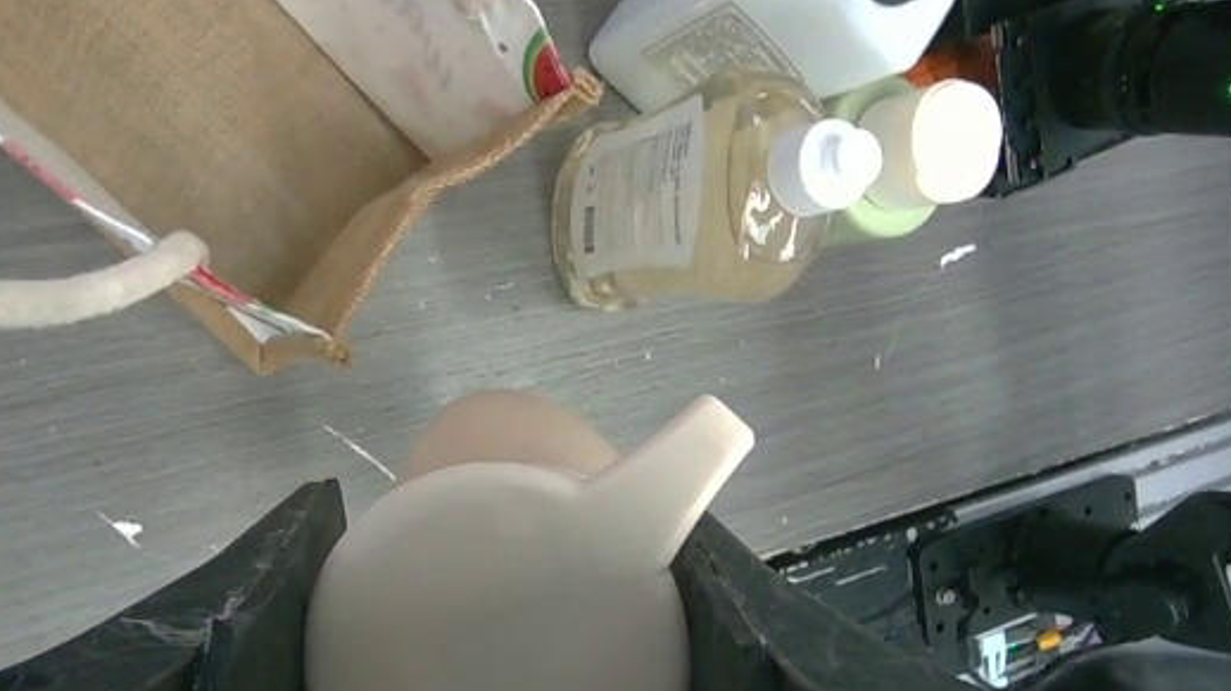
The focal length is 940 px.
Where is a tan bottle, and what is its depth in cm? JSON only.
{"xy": [706, 195], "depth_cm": 34.3}
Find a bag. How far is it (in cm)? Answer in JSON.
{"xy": [262, 98], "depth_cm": 41.3}
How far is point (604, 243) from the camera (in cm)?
41.8
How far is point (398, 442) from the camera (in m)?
0.447
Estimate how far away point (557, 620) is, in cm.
11.2
